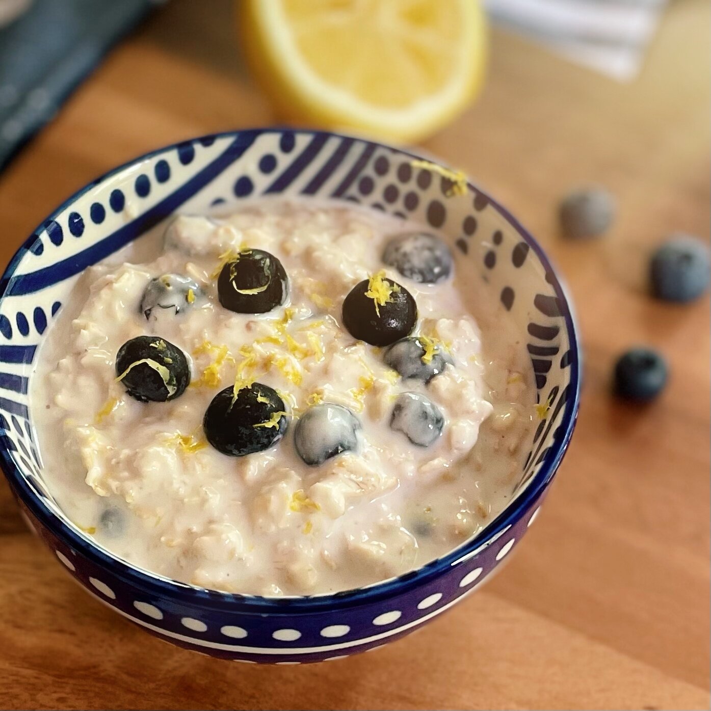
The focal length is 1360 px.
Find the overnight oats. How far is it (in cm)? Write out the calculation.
Position in the image: (284, 399)
Opposite edges: (31, 406), (532, 392)
Apparent size = √((532 − 31)² + (406 − 392)²) = 501 px
Actual size ≈ 10.1 cm
Distance from the camera = focal length × actual size / apparent size = 1360 × 10.1 / 501 = 27.4 cm
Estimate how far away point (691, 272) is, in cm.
36.7
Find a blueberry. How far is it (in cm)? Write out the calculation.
Position in the image: (244, 419)
Opposite edges: (205, 431), (285, 408)
Apparent size = √((285 − 205)² + (431 − 408)²) = 83 px
Actual size ≈ 1.6 cm
Distance from the camera = focal length × actual size / apparent size = 1360 × 1.6 / 83 = 26.2 cm
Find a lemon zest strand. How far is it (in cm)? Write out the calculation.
Position in the image: (445, 174)
Opposite edges: (410, 160), (466, 188)
Apparent size = √((466 − 410)² + (188 − 160)²) = 63 px
Actual size ≈ 1.4 cm
Distance from the camera = focal length × actual size / apparent size = 1360 × 1.4 / 63 = 30.2 cm
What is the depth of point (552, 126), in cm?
42.2
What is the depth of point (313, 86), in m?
0.387
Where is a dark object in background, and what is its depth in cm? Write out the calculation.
Position in the image: (640, 374)
Opposite edges: (621, 397), (658, 353)
Apparent size = √((658 − 621)² + (397 − 353)²) = 57 px
Actual size ≈ 1.4 cm
Distance from the camera = focal length × actual size / apparent size = 1360 × 1.4 / 57 = 33.4 cm
